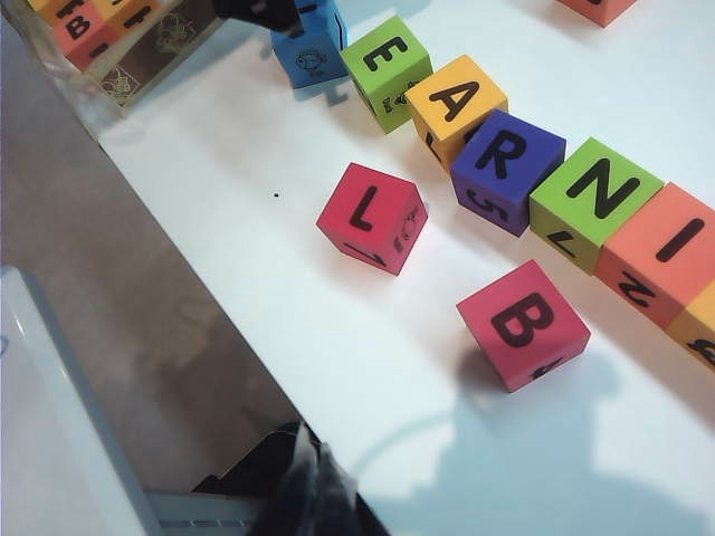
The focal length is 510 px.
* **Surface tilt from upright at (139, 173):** 90°
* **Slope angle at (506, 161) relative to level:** 0°
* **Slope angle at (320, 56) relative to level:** 90°
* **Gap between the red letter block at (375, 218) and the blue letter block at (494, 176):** 2.2 cm
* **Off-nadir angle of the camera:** 27°
